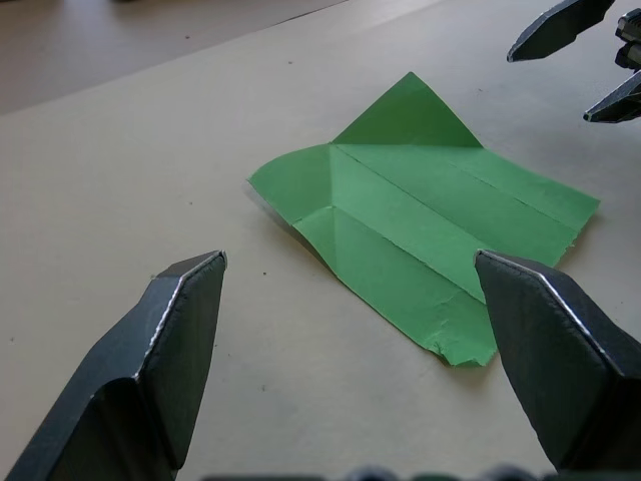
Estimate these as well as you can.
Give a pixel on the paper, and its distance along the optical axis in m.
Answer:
[421, 214], 0.207 m
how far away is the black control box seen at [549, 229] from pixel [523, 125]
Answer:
No black control box in view, so I can't say.
